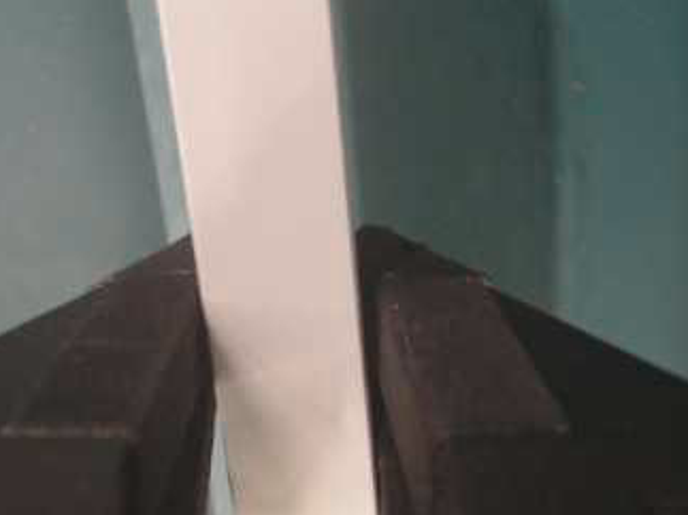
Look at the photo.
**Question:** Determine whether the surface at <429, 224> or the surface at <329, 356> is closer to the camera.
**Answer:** surface at <329, 356>

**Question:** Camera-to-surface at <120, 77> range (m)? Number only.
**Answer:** 0.213

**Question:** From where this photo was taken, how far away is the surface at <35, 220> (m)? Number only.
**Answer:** 0.226

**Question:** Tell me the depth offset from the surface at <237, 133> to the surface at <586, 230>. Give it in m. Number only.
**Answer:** 0.106

